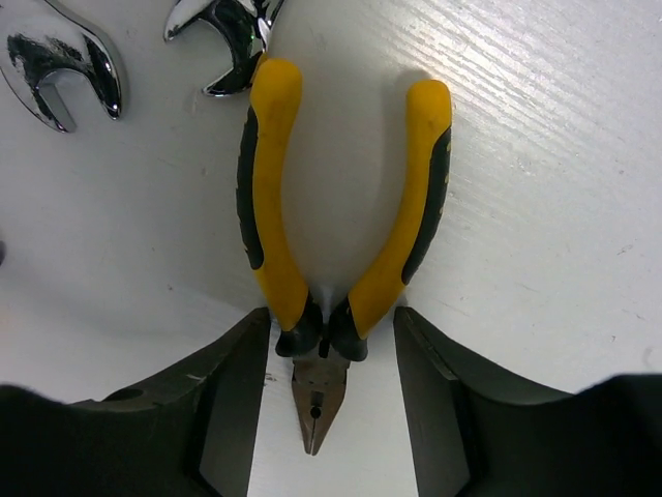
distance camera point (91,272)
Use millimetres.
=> about 139 mm
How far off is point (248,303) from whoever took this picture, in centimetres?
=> about 14.7 cm
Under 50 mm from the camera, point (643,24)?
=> no
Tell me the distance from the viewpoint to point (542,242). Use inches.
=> about 5.2 in
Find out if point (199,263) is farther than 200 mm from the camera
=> no
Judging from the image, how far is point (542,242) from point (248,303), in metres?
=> about 0.102 m
